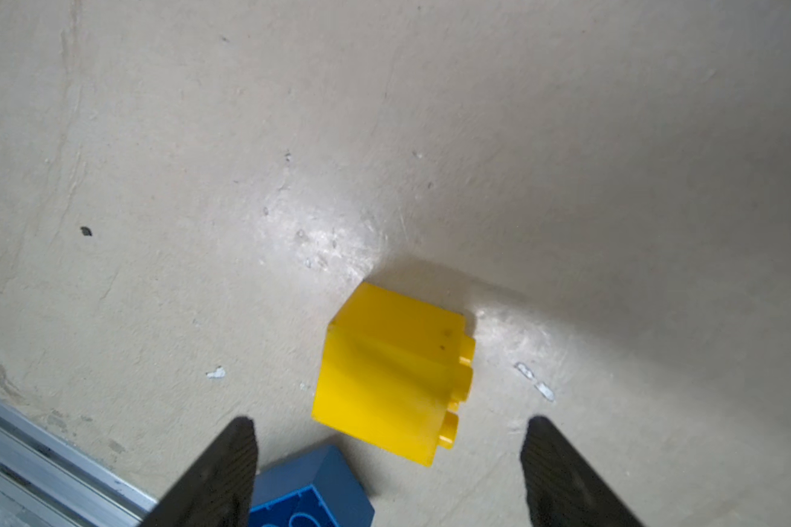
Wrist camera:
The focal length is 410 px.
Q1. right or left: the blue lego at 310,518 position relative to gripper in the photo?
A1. left

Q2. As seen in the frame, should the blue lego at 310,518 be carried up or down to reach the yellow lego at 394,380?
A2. up

